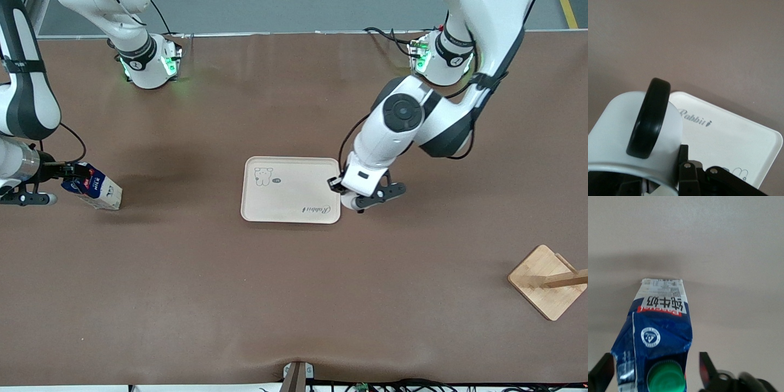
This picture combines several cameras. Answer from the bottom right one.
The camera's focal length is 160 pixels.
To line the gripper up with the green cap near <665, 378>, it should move 0.010 m to the right and 0.001 m down.
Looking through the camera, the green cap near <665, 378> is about 0.128 m away.
